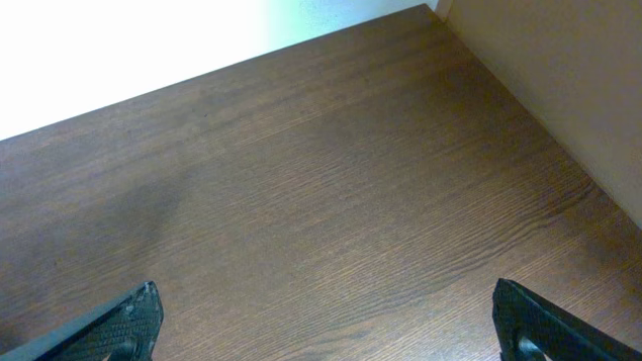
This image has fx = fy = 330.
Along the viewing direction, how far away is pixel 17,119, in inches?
about 16.5 in
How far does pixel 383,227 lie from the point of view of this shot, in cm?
about 39.7 cm
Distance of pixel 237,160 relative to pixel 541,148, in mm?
about 421 mm
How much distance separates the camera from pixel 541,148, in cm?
about 45.8 cm
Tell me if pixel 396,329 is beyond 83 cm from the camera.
no
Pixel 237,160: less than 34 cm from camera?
no
